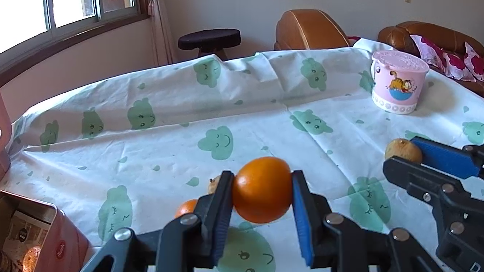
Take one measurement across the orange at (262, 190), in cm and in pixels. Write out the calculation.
Actual span: about 3.5 cm
Endpoints: (262, 157), (262, 223)
Span in pixels = 223 - 157 = 66 px
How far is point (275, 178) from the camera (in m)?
0.109
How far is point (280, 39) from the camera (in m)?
1.853
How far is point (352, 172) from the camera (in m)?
0.212
